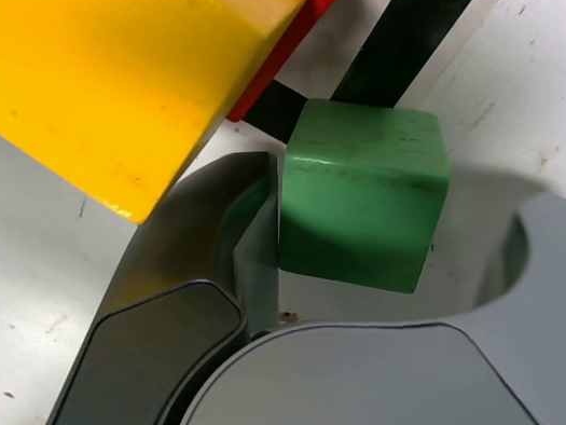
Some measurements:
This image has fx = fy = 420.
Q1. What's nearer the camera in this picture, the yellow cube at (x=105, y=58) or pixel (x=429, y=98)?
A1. That's the yellow cube at (x=105, y=58).

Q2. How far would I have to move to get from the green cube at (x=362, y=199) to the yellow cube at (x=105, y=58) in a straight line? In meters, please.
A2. Roughly 0.063 meters.

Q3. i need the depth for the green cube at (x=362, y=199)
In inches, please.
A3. 3.9 inches, roughly.

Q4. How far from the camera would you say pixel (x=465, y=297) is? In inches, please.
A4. 6.6 inches from the camera.

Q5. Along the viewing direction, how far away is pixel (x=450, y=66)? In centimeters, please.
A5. Depth: 12.1 centimeters.

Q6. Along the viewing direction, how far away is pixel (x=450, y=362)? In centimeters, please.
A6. 5.8 centimeters.

